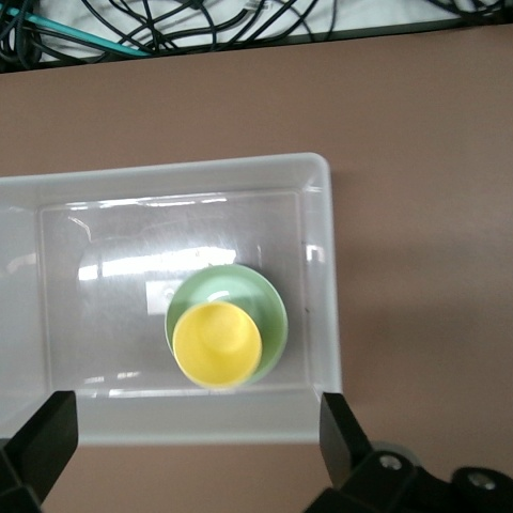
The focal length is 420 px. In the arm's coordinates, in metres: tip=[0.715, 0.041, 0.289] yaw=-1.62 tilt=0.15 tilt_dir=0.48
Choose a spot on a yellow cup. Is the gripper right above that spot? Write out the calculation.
Yellow cup: at (217, 339)
Spot straight below the gripper: (230, 341)
Gap right in the picture ≈ -0.012 m
Gap up in the picture ≈ 0.001 m
Picture right, in the arm's axes = (cos(yaw), sin(yaw)) = (cos(-1.62), sin(-1.62)) = (-0.049, -0.999)
Picture up, in the arm's axes = (-sin(yaw), cos(yaw)) = (0.999, -0.049)
Move = gap right × picture right + gap up × picture up = -0.012 × (-0.049, -0.999) + 0.001 × (0.999, -0.049) = (0.002, 0.012) m
New position = tip + move = (0.715, 0.041) + (0.002, 0.012) = (0.717, 0.053) m
Length of the move = √(0.002² + 0.012²) = 0.012 m
Lined up (within 0.02 m)? 0.012 < 0.02, so yes
